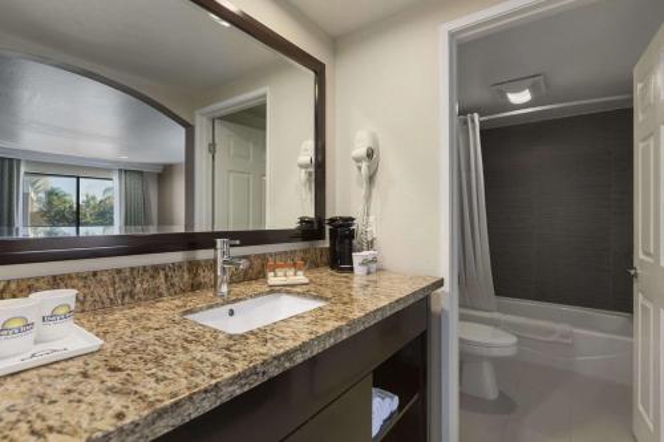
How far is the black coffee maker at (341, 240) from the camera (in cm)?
154.9
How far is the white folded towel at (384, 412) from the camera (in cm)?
115.7
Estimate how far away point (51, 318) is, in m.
0.650
